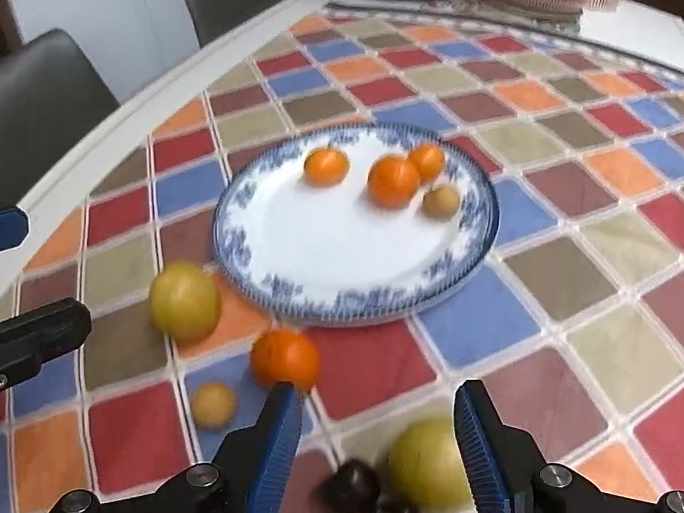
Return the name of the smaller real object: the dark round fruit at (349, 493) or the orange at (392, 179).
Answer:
the dark round fruit
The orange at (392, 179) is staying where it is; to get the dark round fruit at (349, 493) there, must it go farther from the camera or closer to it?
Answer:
farther
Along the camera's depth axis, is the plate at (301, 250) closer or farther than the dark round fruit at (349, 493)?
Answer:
farther
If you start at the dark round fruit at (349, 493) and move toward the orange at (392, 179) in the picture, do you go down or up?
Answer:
up
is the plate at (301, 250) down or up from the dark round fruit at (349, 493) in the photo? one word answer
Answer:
up
